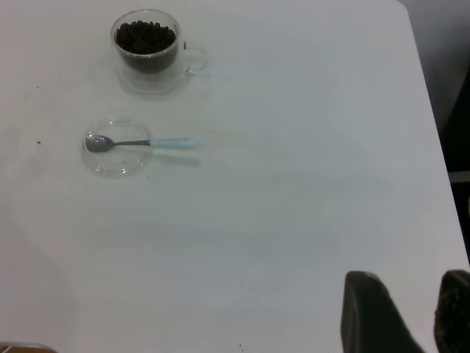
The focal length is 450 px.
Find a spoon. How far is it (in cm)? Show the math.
Position in the image: (95, 143)
Edges: (84, 143), (195, 143)
Size in pixels = 195 - 84 = 111 px
Actual size: about 13.6 cm
Distance from the camera = focal length * actual size / size in pixels = 450 * 13.6 / 111 = 55.1 cm
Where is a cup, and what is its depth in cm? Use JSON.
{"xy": [152, 73], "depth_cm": 58.5}
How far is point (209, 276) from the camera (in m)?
0.480
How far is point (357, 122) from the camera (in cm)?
59.7
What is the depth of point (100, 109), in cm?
59.4
